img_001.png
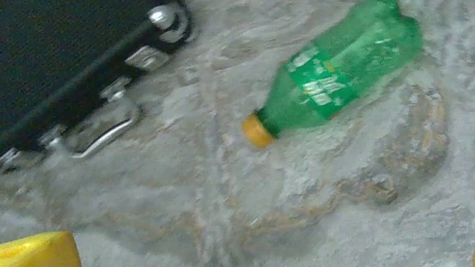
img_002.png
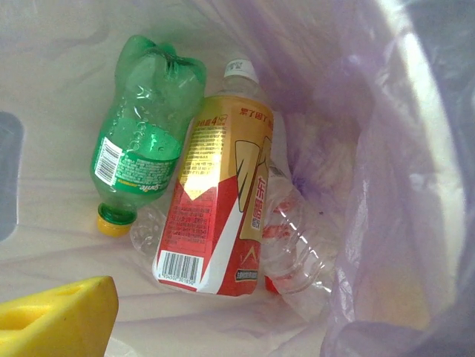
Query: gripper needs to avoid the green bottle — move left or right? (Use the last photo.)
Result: Right.
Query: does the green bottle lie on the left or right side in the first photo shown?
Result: Right.
